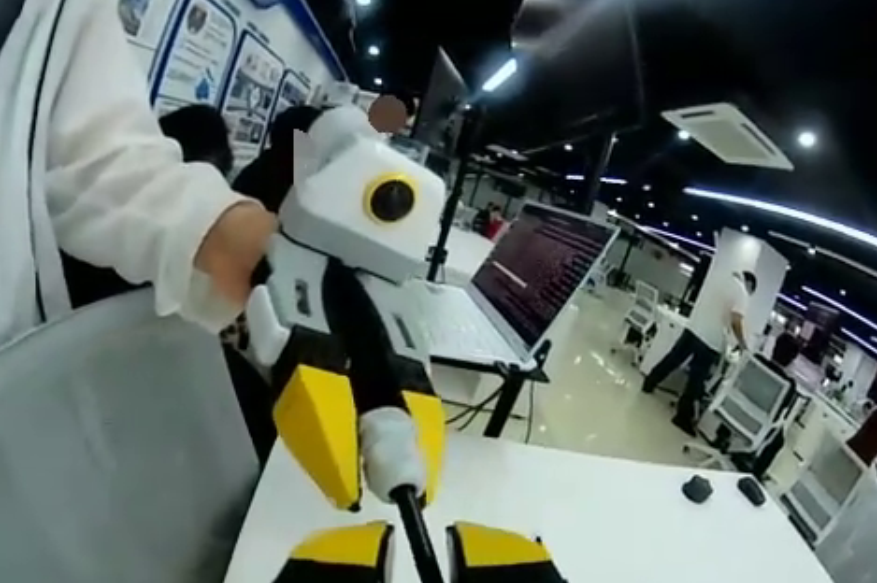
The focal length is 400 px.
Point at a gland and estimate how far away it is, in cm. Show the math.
Location: (388, 451)
Edges: (361, 459), (420, 451)
Apparent span = √((420 - 361)² + (459 - 451)²) = 60 px
Real span ≈ 1.9 cm
Distance from the camera = focal length × real span / apparent span = 400 × 1.9 / 60 = 12.7 cm
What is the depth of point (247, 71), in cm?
209.3
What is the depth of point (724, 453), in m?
2.430
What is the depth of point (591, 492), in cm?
57.5
